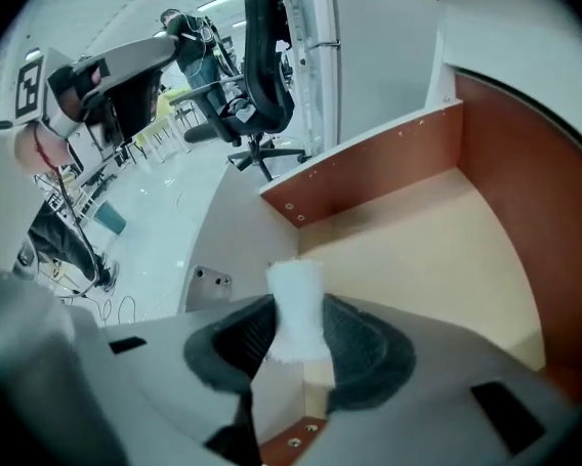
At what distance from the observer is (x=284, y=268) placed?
11.1 centimetres

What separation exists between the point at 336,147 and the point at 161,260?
1416mm

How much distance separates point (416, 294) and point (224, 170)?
0.813 ft

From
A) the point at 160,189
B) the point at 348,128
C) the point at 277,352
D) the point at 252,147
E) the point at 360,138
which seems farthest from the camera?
the point at 160,189

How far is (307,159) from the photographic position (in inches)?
39.98

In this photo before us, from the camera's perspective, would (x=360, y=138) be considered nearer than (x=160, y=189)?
Yes

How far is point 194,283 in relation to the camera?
0.096 m

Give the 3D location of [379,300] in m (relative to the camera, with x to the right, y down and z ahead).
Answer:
(0.096, 0.076, 0.150)

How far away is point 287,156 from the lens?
3.584 feet

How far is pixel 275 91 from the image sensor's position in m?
0.543

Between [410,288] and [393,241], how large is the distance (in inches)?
2.27

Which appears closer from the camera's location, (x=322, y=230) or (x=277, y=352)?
(x=277, y=352)

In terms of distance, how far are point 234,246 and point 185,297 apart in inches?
2.46

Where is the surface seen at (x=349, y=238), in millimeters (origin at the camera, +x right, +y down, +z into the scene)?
(80, 8, 201)

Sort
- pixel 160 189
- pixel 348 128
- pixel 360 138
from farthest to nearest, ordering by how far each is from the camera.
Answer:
1. pixel 160 189
2. pixel 348 128
3. pixel 360 138

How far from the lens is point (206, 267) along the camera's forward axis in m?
0.110

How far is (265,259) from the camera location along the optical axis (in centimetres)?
17.3

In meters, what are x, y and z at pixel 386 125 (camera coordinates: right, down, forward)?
(0.097, -0.109, 0.120)

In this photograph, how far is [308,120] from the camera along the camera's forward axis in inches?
32.32

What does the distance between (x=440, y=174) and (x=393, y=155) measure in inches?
3.50

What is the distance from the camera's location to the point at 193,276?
9.7cm

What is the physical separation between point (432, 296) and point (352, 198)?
0.504ft

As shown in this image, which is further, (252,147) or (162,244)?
(162,244)
